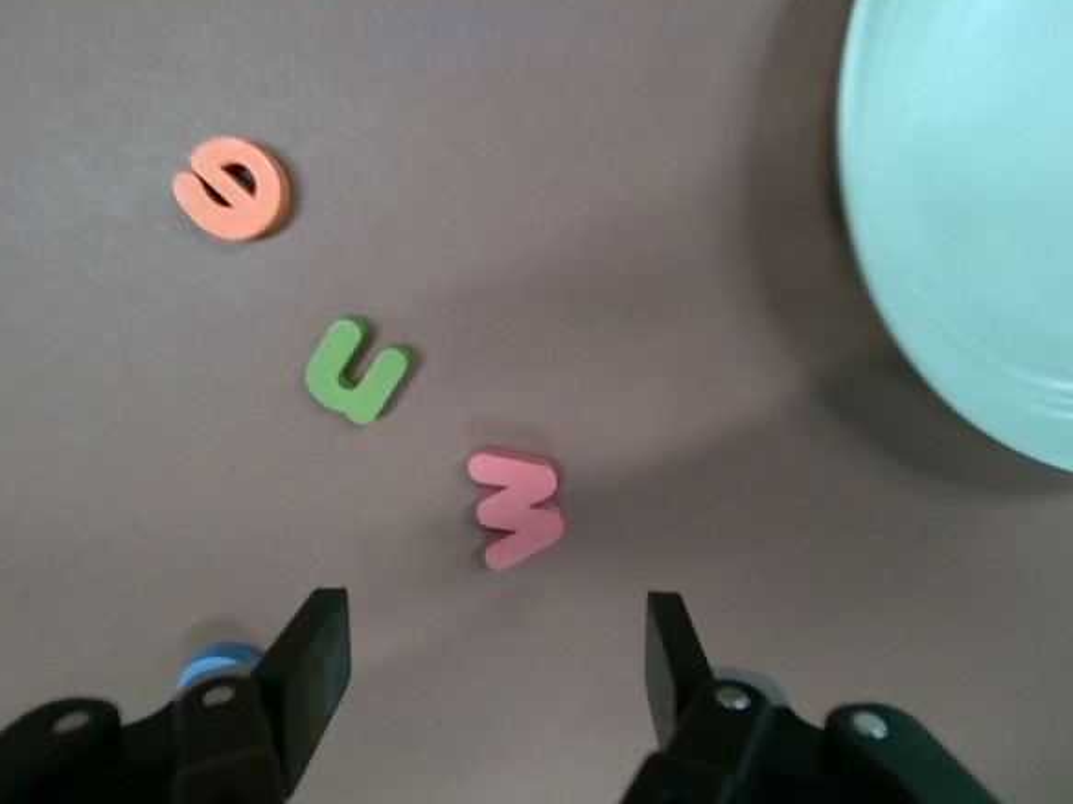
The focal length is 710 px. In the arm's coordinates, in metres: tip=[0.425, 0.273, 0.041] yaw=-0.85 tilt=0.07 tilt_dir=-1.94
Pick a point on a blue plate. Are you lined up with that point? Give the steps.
Blue plate: pixel (989, 76)
Where the gripper would land: (505, 543)
Offset right in the picture ≈ 0.130 m
Offset up in the picture ≈ 0.128 m
Picture right, in the arm's axes = (cos(yaw), sin(yaw)) = (cos(-0.85), sin(-0.85)) = (0.660, -0.751)
Picture up, in the arm's axes = (-sin(yaw), cos(yaw)) = (0.751, 0.660)
Move = offset right · picture right + offset up · picture up = 0.130 · (0.660, -0.751) + 0.128 · (0.751, 0.660) = (0.182, -0.013) m
Target = tip + move = (0.425, 0.273) + (0.182, -0.013) = (0.607, 0.260) m
Distance to move = √(0.182² + (-0.013)²) = 0.182 m
Lined up (within 0.02 m)? 0.182 ≥ 0.02, so no
